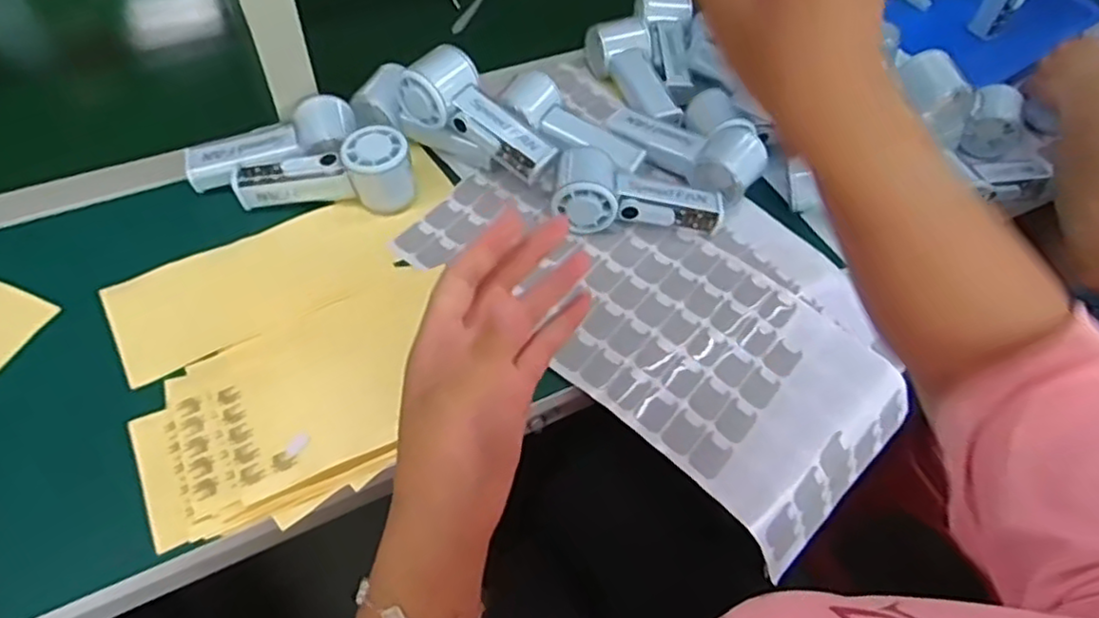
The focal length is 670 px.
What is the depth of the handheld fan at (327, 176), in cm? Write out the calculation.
Edge pixels: (231, 175), (414, 173)
True size ~ 16.3 cm
Size in the image = sqrt((414 - 231)**2 + (175 - 173)**2) = 183 px
Depth = focal length * true size / size in the image = 670 * 16.3 / 183 = 59.7 cm
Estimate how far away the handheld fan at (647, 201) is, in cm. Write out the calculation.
Edge pixels: (550, 200), (722, 200)
True size ~ 15.6 cm
Size in the image = 722 - 550 = 172 px
Depth = focal length * true size / size in the image = 670 * 15.6 / 172 = 60.8 cm
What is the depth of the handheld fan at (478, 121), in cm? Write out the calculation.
Edge pixels: (414, 62), (530, 183)
True size ~ 15.4 cm
Size in the image = sqrt((530 - 414)**2 + (183 - 62)**2) = 168 px
Depth = focal length * true size / size in the image = 670 * 15.4 / 168 = 61.4 cm
